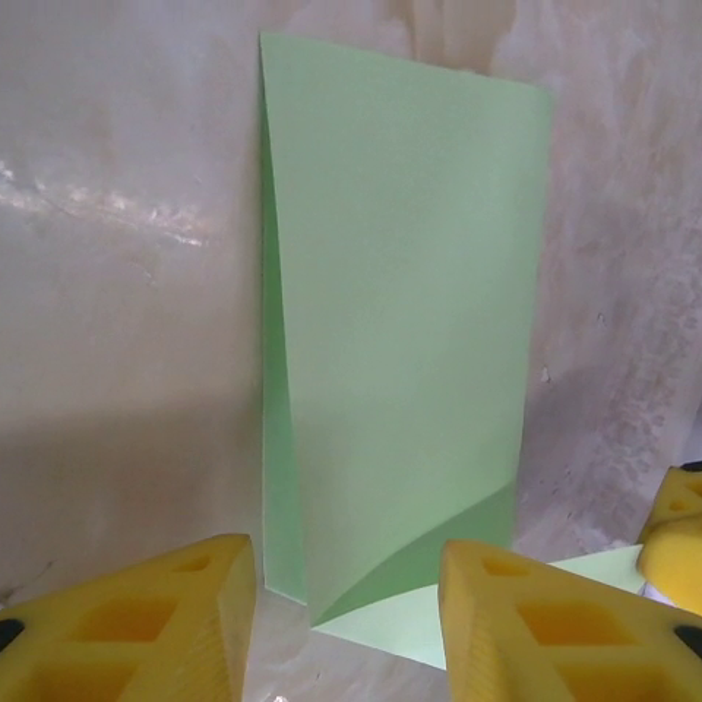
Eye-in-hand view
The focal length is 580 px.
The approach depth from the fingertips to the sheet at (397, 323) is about 1.6 inches.
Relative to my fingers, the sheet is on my right.
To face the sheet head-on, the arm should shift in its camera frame up.
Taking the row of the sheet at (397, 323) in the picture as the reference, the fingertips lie below it.
